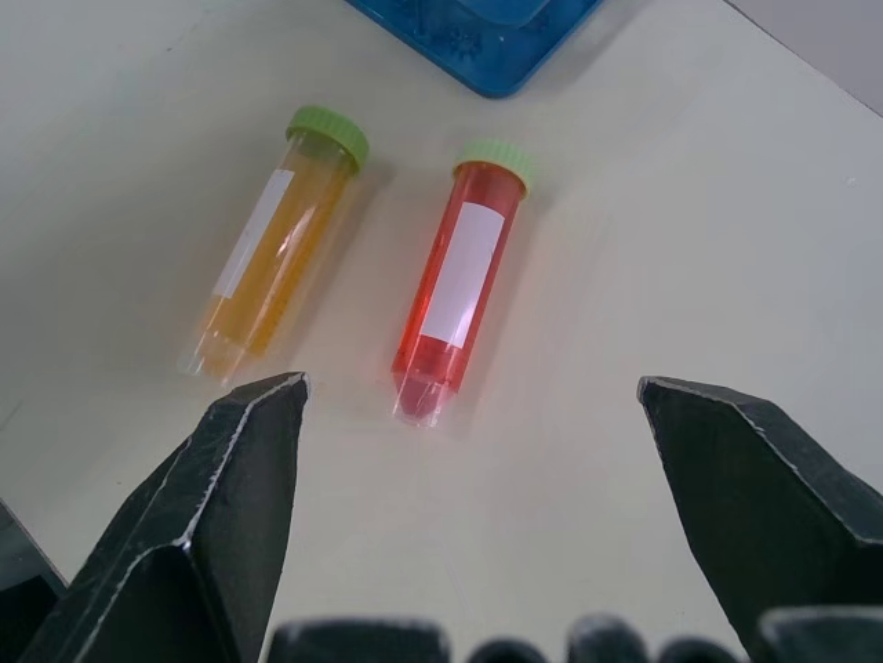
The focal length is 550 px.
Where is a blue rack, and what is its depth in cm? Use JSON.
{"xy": [449, 28], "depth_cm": 25.6}
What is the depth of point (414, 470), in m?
0.219
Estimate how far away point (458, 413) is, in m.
0.227
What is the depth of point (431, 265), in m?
0.217
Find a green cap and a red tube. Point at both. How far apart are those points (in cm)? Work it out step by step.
Green cap: pixel (311, 118), depth ≈ 22.4 cm
Red tube: pixel (443, 325), depth ≈ 20.8 cm
Offset in the image plane ≈ 10.2 cm
Depth offset = 22.4 - 20.8 = 1.6 cm
Distance = sqrt(offset in the image plane^2 + depth offset^2) = sqrt(10.2^2 + 1.6^2) = 10.3 cm
